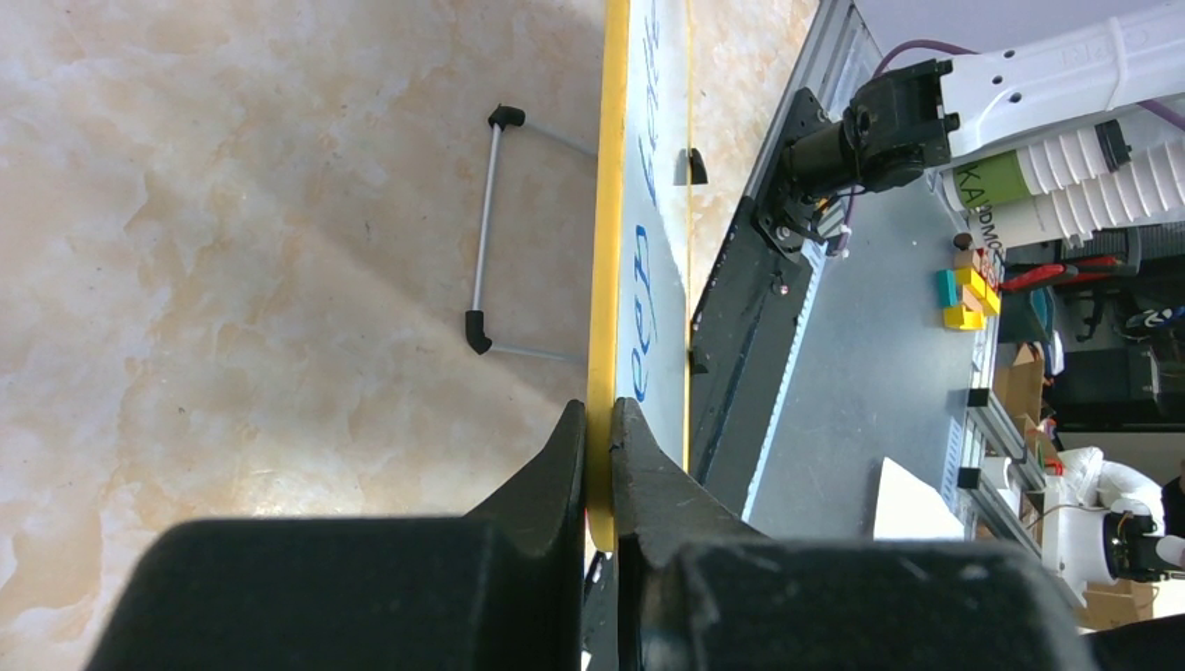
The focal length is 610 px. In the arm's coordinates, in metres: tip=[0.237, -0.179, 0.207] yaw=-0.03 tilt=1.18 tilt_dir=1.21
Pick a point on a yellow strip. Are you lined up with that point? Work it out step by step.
Yellow strip: pixel (611, 153)
Going straight down, the gripper lands at: (358, 434)
Offset right in the image ≈ -0.005 m (measured parallel to the ground, though from here the point appears right of the landing spot)
Offset up in the image ≈ 0.065 m
Image right, in the arm's axes = (cos(yaw), sin(yaw)) = (cos(-0.03), sin(-0.03)) = (1.000, -0.030)
Image up, in the arm's axes = (-sin(yaw), cos(yaw)) = (0.030, 1.000)
Move = offset right × image right + offset up × image up = -0.005 × (1.000, -0.030) + 0.065 × (0.030, 1.000) = (-0.003, 0.065) m
New position = tip + move = (0.237, -0.179) + (-0.003, 0.065) = (0.234, -0.114) m
Distance to move = √((-0.003)² + 0.065²) = 0.065 m
Lined up (within 0.02 m)? 0.065 ≥ 0.02, so no
